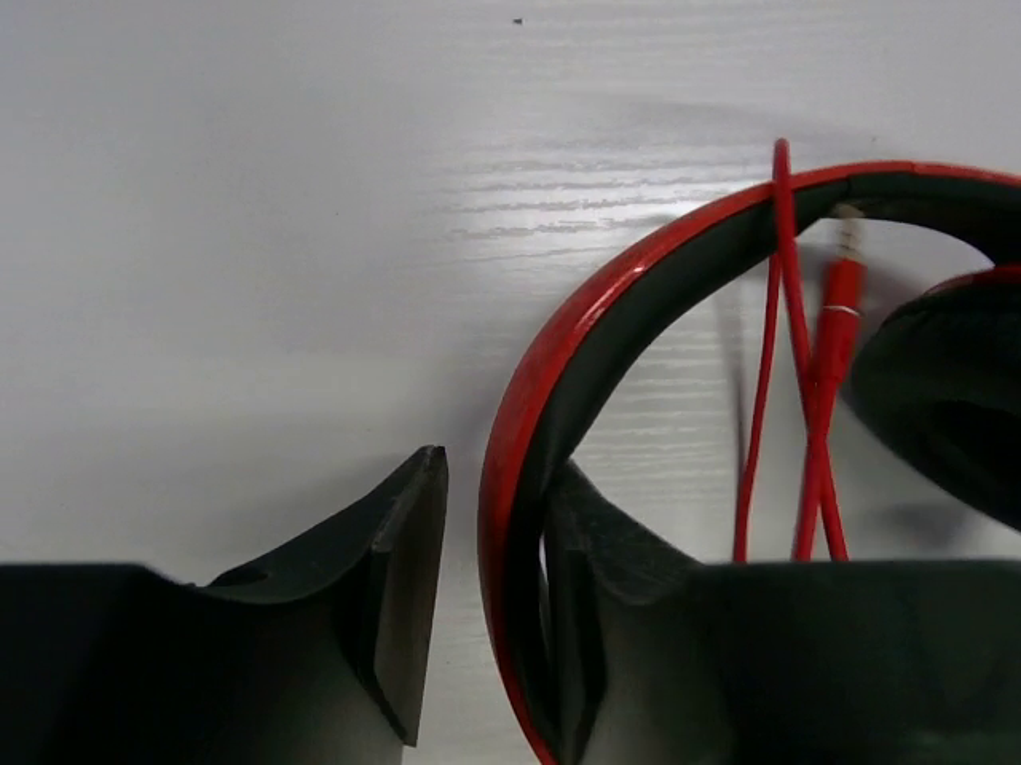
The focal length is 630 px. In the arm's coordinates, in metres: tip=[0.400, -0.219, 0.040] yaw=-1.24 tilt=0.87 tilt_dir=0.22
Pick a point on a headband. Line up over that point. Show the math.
Headband: pixel (638, 287)
Where the gripper would land: (490, 459)
Offset right in the image ≈ 0.030 m
Offset up in the image ≈ 0.038 m
Image right, in the arm's axes = (cos(yaw), sin(yaw)) = (cos(-1.24), sin(-1.24)) = (0.325, -0.946)
Image up, in the arm's axes = (-sin(yaw), cos(yaw)) = (0.946, 0.325)
Move = offset right × image right + offset up × image up = 0.030 × (0.325, -0.946) + 0.038 × (0.946, 0.325) = (0.046, -0.016) m
Goal = tip + move = (0.400, -0.219) + (0.046, -0.016) = (0.446, -0.235) m
Length of the move = √(0.046² + (-0.016)²) = 0.049 m
Lined up to begin with (within 0.02 m)? 0.049 ≥ 0.02, so no
